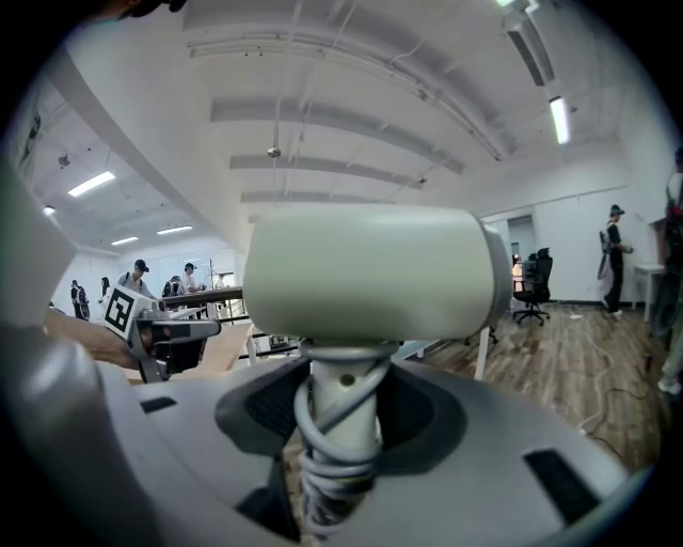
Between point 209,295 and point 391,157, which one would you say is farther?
point 391,157

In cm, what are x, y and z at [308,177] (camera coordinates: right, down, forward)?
(-95.0, -266.9, 395.1)

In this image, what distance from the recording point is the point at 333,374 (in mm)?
75

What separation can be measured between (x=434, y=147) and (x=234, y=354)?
15.434 ft

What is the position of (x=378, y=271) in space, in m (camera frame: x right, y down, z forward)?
(0.014, -0.002, 0.062)

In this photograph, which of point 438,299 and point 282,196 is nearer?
point 438,299

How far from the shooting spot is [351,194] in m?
5.19

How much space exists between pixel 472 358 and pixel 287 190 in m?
5.54

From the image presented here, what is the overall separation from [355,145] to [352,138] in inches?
9.85

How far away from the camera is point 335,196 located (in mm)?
5134

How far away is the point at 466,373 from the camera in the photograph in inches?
47.30

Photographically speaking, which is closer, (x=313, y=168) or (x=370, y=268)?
(x=370, y=268)

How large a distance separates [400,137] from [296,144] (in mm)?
2157

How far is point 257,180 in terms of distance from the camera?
139.22 inches

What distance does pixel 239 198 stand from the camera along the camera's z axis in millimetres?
3983

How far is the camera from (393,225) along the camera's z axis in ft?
0.21

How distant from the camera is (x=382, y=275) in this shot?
0.204ft

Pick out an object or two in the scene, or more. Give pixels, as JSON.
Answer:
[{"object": "grey cord", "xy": [332, 454]}]
